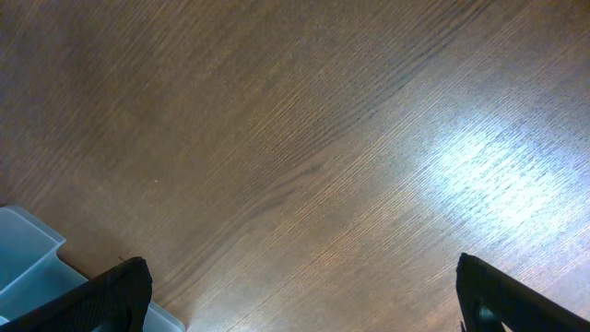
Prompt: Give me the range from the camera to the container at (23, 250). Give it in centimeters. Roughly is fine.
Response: About 30 centimeters

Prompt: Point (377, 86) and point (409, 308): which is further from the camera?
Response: Point (409, 308)

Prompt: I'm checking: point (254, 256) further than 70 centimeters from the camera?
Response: No

